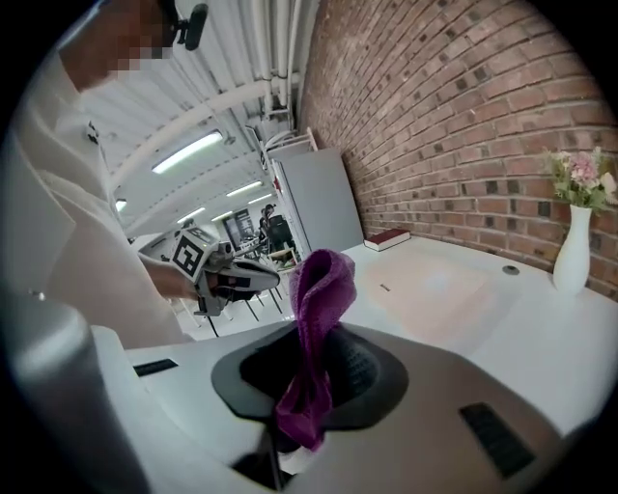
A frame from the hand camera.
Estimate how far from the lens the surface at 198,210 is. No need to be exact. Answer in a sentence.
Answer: The surface at 198,210 sits 3.9 meters from the camera.
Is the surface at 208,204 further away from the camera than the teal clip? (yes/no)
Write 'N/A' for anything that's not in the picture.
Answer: N/A
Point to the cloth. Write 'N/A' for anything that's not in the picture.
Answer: 314,317
